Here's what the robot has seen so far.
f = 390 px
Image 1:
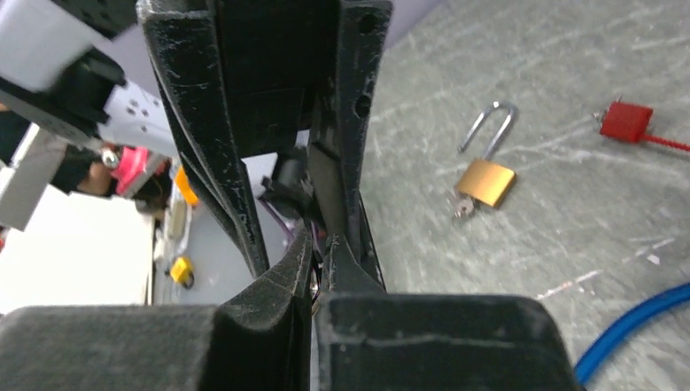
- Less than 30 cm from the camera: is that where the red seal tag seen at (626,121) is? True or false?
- false
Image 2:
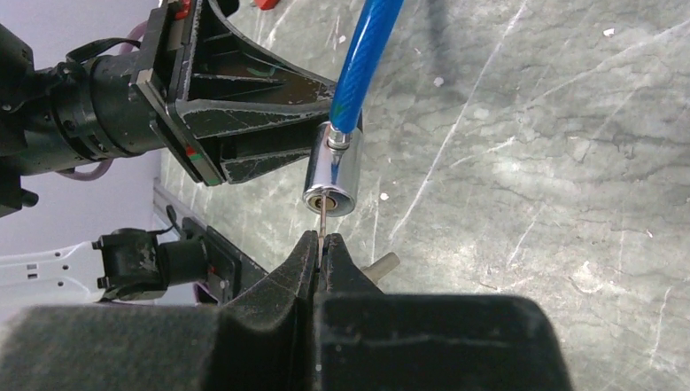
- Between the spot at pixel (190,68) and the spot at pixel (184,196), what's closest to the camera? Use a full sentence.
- Checking the spot at pixel (190,68) against the spot at pixel (184,196), the one with less depth is the spot at pixel (190,68).
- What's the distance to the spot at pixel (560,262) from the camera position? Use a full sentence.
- Measured from the camera, the spot at pixel (560,262) is 20.9 cm away.
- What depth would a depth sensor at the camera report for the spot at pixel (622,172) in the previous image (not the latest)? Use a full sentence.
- Seen from the camera, the spot at pixel (622,172) in the previous image (not the latest) lies at a depth of 36.4 cm.
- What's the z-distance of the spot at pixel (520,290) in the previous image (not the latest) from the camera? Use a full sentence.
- From where the picture was taken, the spot at pixel (520,290) in the previous image (not the latest) is about 38.1 cm away.
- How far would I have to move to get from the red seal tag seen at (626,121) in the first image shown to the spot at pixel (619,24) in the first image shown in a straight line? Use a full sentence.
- The vector from the red seal tag seen at (626,121) in the first image shown to the spot at pixel (619,24) in the first image shown has a length of 14.5 cm.
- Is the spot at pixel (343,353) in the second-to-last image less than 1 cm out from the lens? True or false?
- false
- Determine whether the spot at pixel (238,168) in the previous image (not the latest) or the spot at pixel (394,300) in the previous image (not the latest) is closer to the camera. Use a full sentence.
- Measured from the camera, the closer of the spot at pixel (238,168) in the previous image (not the latest) and the spot at pixel (394,300) in the previous image (not the latest) is the spot at pixel (394,300) in the previous image (not the latest).
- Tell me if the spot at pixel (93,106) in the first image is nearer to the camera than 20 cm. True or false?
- false
